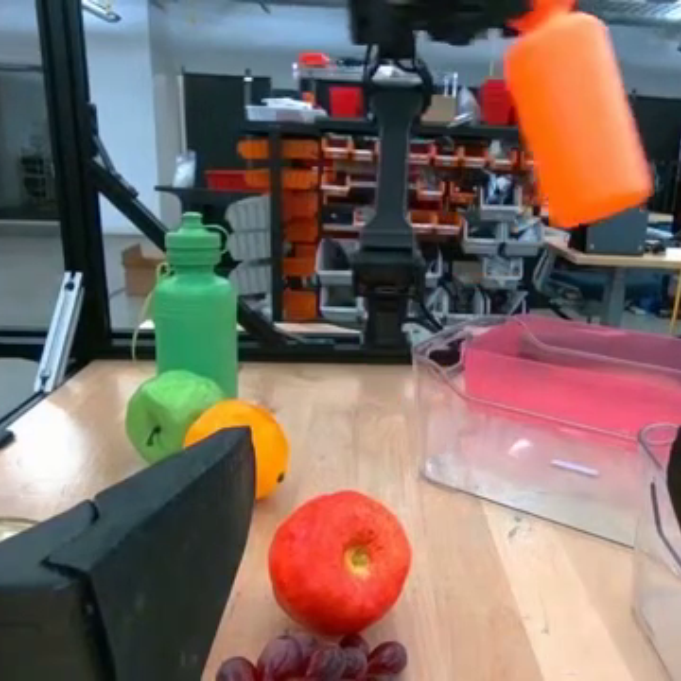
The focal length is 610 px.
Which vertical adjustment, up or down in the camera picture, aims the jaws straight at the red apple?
down
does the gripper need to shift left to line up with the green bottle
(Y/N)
Y
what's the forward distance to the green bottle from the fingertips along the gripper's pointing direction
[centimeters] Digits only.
38.2
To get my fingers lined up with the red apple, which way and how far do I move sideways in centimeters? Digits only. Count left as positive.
+4.2
